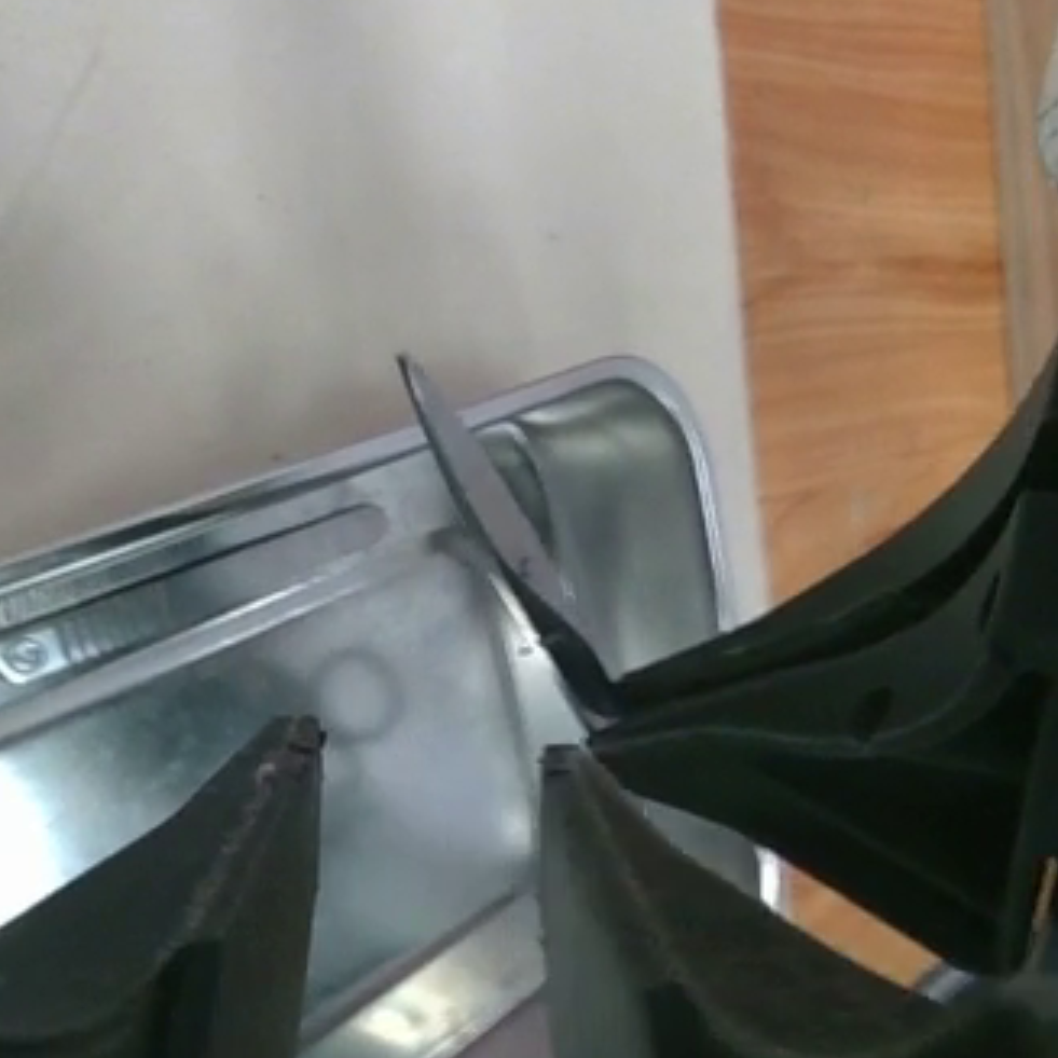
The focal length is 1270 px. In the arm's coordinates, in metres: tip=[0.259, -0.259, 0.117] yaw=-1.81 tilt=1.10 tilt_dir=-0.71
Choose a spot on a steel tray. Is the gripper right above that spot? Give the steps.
Steel tray: pixel (121, 596)
Spot straight below the gripper: (42, 719)
Error right in the picture ≈ 0.014 m
Error up in the picture ≈ 0.023 m
Picture right, in the arm's axes = (cos(yaw), sin(yaw)) = (cos(-1.81), sin(-1.81)) = (-0.237, -0.972)
Picture up, in the arm's axes = (-sin(yaw), cos(yaw)) = (0.972, -0.237)
Move = error right * picture right + error up * picture up = 0.014 * (-0.237, -0.972) + 0.023 * (0.972, -0.237) = (0.019, -0.019) m
Goal = tip + move = (0.259, -0.259) + (0.019, -0.019) = (0.278, -0.278) m
Length of the move = sqrt(0.019^2 + (-0.019)^2) = 0.027 m
Lined up (within 0.02 m)? 0.027 >= 0.02, so no
